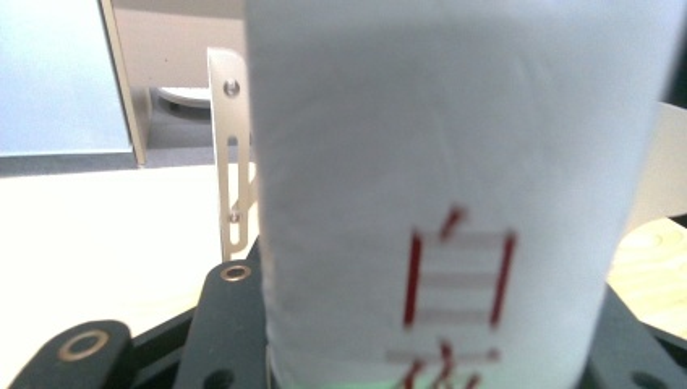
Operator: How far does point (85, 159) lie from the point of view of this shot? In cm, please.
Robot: Roughly 128.2 cm from the viewpoint.
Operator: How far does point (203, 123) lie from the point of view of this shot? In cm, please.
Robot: Roughly 169.6 cm from the viewpoint.
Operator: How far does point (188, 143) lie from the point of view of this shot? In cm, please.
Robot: Roughly 152.7 cm from the viewpoint.
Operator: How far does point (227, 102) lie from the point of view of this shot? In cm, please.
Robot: Roughly 21.5 cm from the viewpoint.
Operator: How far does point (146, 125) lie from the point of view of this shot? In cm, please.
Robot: Roughly 152.8 cm from the viewpoint.
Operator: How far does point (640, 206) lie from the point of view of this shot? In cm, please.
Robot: Roughly 27.6 cm from the viewpoint.
